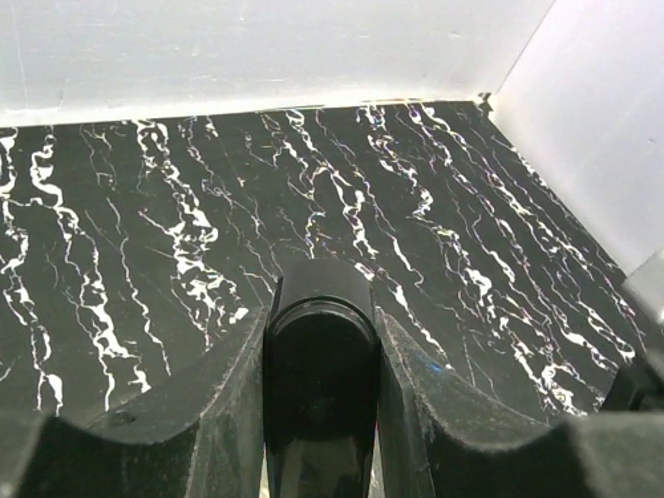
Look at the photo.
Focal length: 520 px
**Question:** So how far away from us is the desk at column 113, row 230 in this picture? Tell me briefly.
**Answer:** 56.0 cm, roughly.

**Question:** closer to camera: pixel column 610, row 288 or pixel column 503, row 52? Answer in a sentence.
**Answer:** Pixel column 610, row 288 is nearer.

**Question:** Check whether pixel column 83, row 227 lies at a greater depth than pixel column 259, row 81. (yes/no)
**Answer:** No

**Question:** What depth would a depth sensor at the camera report for pixel column 307, row 283? Tell me briefly.
**Answer:** Around 12.8 cm.

**Question:** Quick one: how much further out is pixel column 271, row 32 than pixel column 652, row 401? Tell me briefly.
**Answer:** 46.1 cm farther.

**Question:** Pixel column 271, row 32 is how far from the desk at column 113, row 230? Answer in a sentence.
**Answer:** They're about 33.7 cm apart.

